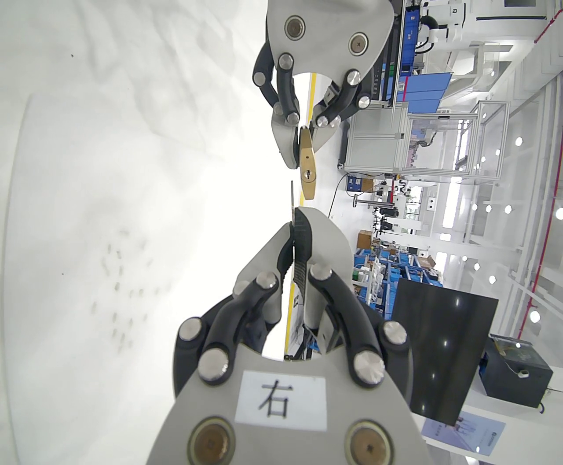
The lock located at <307, 169> lies at roughly 0.153 metres from the camera.
Between the spot at <456, 173> and the spot at <441, 373>, the one closer to the camera is the spot at <441, 373>.
In this image, the depth of the spot at <418, 367> is roughly 1.918 metres.
